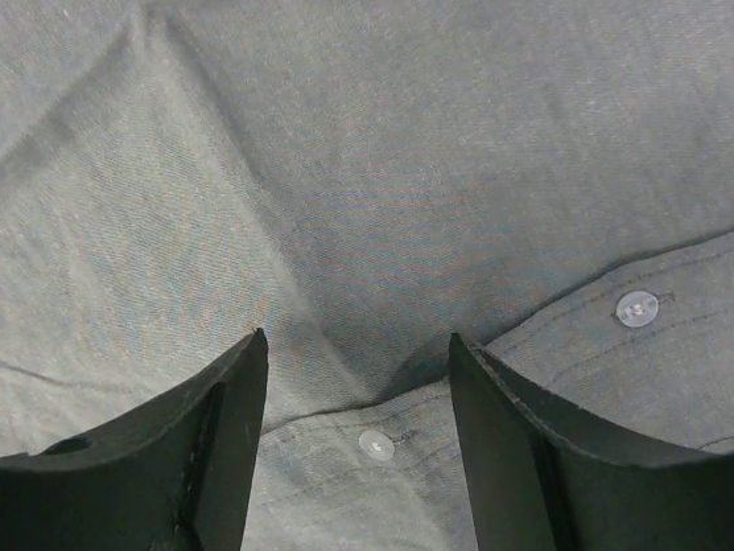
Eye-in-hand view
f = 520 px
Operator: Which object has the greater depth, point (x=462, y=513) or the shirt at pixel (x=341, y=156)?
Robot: Point (x=462, y=513) sits farther back.
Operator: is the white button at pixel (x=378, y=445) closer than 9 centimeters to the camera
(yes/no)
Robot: No.
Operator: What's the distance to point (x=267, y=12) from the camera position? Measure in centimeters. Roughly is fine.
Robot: 14 centimeters from the camera.
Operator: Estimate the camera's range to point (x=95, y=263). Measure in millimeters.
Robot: Somewhere near 162 millimeters.
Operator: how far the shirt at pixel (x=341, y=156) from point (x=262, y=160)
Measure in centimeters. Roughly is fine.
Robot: About 2 centimeters.
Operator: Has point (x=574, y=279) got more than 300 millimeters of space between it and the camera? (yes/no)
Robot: No.
